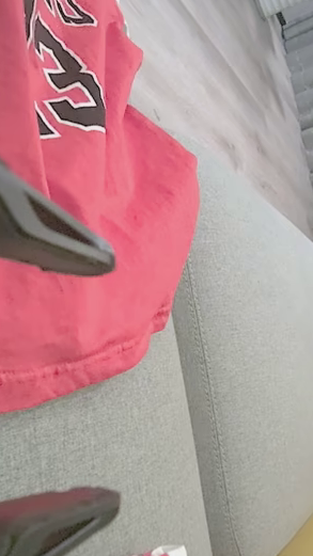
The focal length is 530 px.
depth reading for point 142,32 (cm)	158
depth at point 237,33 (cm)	266
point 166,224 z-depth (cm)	36
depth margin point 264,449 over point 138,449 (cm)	28
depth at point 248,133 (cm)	239
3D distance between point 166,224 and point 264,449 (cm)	35
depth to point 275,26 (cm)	362
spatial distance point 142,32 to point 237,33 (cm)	124
